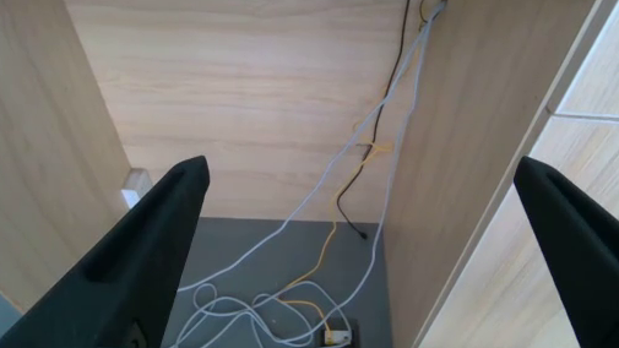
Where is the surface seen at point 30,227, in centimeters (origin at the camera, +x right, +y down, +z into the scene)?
(-48.6, 9.4, 75.2)

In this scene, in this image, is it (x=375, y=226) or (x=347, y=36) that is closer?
(x=347, y=36)

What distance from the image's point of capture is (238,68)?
0.913 m

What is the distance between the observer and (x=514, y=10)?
475 mm

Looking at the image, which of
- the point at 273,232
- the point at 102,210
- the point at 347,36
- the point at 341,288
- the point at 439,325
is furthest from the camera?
the point at 273,232

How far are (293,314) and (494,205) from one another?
700 mm

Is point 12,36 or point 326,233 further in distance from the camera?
point 326,233

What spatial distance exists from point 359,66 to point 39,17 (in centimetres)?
59.9

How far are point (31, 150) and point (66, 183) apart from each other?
0.375 ft

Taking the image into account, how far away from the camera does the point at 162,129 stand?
1046 millimetres

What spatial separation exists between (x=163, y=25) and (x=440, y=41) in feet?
1.792

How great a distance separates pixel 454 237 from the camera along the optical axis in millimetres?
630

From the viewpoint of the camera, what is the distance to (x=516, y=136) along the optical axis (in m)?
0.455

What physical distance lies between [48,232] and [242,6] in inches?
22.11

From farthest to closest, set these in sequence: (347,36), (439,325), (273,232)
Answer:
1. (273,232)
2. (347,36)
3. (439,325)

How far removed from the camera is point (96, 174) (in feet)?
3.131

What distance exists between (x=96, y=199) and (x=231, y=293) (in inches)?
15.81

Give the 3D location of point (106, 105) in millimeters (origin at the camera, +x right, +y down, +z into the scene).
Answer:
(-471, -157, 998)

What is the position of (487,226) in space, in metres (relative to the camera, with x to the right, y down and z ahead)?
(0.230, 0.068, 0.517)

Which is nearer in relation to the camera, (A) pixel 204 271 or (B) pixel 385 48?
(B) pixel 385 48

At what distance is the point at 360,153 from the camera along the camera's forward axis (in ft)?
3.452

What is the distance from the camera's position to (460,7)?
65.5 cm

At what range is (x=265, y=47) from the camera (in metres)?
0.873
